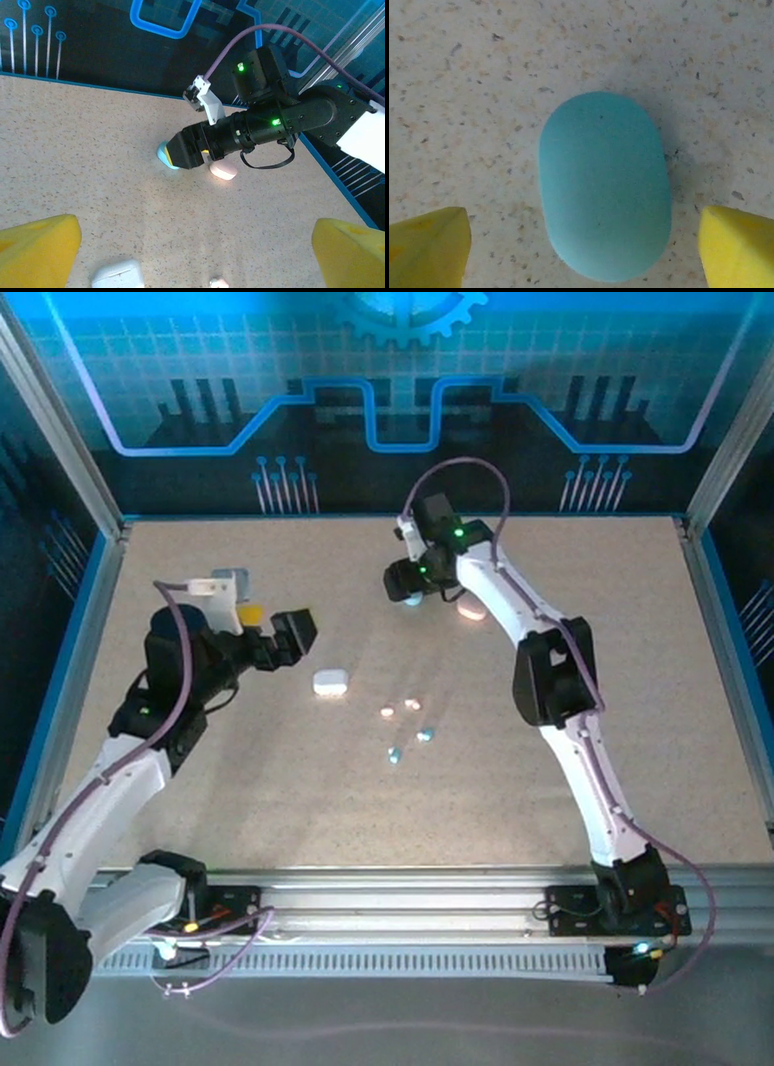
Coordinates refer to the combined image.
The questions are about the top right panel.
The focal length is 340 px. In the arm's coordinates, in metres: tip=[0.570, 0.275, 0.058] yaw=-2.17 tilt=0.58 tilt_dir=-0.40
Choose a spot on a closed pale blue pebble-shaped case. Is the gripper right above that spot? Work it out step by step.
Closed pale blue pebble-shaped case: pixel (605, 185)
Spot straight below the gripper: (588, 212)
Offset right in the image ≈ 0.005 m
Offset up in the image ≈ 0.008 m
Image right, in the arm's axes = (cos(yaw), sin(yaw)) = (cos(-2.17), sin(-2.17)) = (-0.564, -0.826)
Image up, in the arm's axes = (-sin(yaw), cos(yaw)) = (0.826, -0.564)
Move = offset right × image right + offset up × image up = 0.005 × (-0.564, -0.826) + 0.008 × (0.826, -0.564) = (0.004, -0.009) m
Goal = tip + move = (0.570, 0.275) + (0.004, -0.009) = (0.574, 0.266) m
Length of the move = √(0.004² + (-0.009)²) = 0.010 m
Lined up (within 0.02 m)? 0.010 < 0.02, so yes
